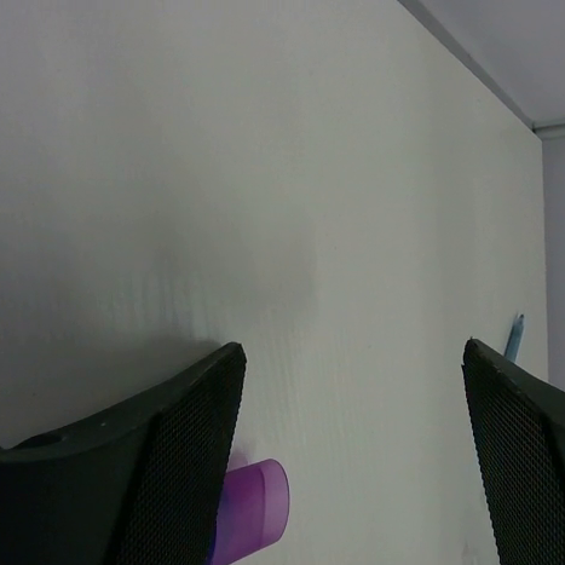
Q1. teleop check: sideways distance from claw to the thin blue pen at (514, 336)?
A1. I'd say 181 mm right.

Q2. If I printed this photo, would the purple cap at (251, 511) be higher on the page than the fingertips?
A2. No.

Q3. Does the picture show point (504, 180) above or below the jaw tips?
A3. Point (504, 180) appears above the jaw tips in the picture.

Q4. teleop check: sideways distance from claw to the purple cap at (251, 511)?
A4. I'd say 28 mm left.

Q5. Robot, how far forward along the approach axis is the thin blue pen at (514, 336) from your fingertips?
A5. Looks like 216 mm.

